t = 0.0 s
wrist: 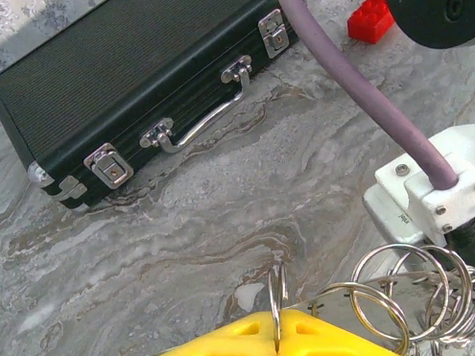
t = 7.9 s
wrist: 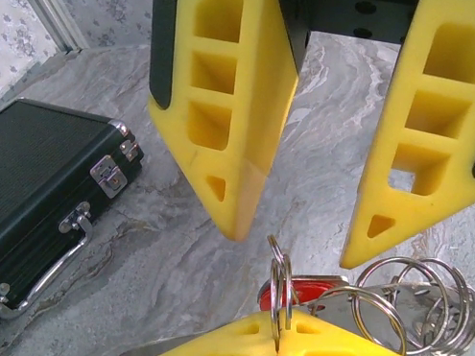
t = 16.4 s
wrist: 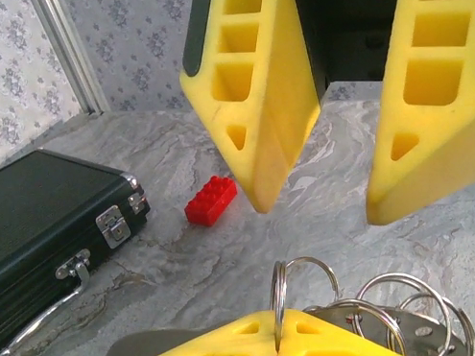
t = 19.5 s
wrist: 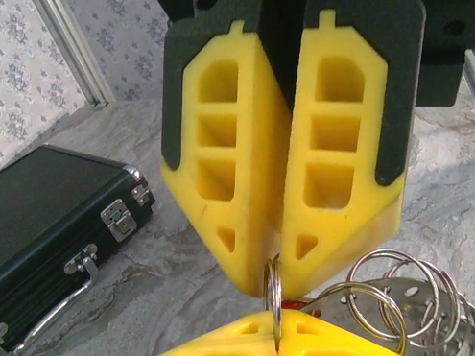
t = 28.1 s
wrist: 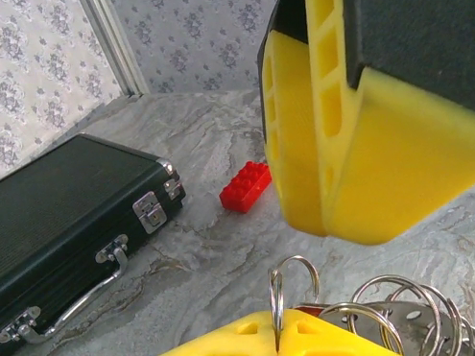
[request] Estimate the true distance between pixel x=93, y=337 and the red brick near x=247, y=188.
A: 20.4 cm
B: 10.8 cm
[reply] A: 20.4 cm
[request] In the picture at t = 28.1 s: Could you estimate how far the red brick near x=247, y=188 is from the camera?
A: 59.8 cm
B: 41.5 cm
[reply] B: 41.5 cm
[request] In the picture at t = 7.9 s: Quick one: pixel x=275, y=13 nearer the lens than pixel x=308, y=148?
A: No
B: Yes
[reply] B: Yes
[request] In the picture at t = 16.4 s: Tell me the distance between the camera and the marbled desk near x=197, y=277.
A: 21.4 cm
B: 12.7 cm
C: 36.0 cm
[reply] C: 36.0 cm
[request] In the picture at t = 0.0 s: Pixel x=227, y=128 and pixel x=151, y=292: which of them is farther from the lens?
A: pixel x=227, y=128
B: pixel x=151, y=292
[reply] A: pixel x=227, y=128
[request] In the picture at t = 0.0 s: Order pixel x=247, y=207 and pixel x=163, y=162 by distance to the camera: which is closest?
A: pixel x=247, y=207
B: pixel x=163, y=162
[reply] A: pixel x=247, y=207
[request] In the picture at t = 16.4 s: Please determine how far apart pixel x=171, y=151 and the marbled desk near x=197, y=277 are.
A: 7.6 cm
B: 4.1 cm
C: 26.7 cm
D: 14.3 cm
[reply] C: 26.7 cm
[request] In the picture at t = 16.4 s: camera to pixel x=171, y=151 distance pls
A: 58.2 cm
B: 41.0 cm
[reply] A: 58.2 cm
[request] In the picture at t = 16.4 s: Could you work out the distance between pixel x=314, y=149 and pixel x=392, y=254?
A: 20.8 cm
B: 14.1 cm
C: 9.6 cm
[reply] A: 20.8 cm
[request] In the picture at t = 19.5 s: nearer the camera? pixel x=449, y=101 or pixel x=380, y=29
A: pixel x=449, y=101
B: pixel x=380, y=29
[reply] B: pixel x=380, y=29
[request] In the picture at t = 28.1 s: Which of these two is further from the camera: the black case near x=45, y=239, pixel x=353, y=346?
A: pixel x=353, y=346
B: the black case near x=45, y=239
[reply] B: the black case near x=45, y=239
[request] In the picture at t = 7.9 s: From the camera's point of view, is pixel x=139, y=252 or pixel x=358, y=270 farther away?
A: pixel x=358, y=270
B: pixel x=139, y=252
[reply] B: pixel x=139, y=252
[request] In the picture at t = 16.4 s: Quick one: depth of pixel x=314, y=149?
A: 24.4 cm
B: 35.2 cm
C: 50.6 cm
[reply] C: 50.6 cm
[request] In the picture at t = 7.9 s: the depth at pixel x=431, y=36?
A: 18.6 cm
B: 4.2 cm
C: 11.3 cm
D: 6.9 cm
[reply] D: 6.9 cm
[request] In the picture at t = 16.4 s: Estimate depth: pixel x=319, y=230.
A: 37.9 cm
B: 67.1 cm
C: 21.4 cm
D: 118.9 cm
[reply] A: 37.9 cm
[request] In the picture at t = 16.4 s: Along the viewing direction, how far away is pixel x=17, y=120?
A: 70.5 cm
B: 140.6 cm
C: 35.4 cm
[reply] A: 70.5 cm
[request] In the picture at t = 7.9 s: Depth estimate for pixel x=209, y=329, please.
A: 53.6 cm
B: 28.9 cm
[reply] B: 28.9 cm
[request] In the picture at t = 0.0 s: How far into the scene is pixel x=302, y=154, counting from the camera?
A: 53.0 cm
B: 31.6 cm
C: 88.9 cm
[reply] B: 31.6 cm
